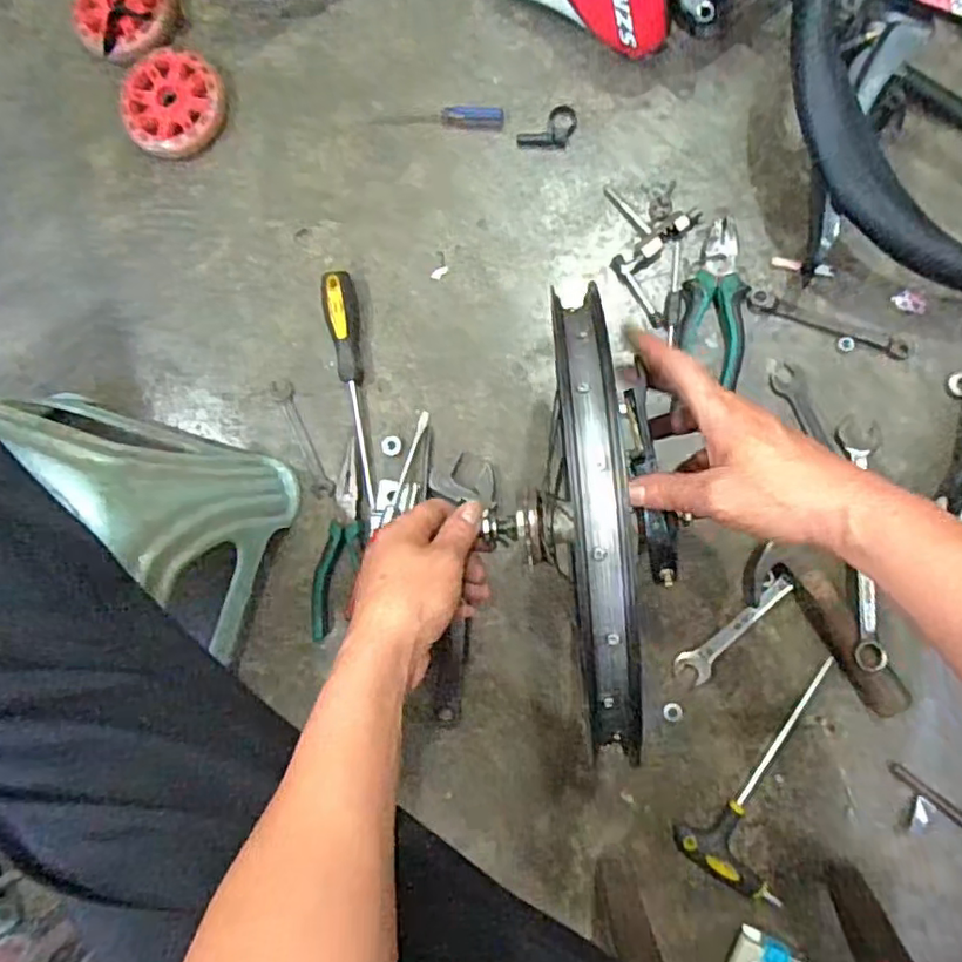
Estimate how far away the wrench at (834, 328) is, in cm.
63.5
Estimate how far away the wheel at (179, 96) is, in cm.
70.0
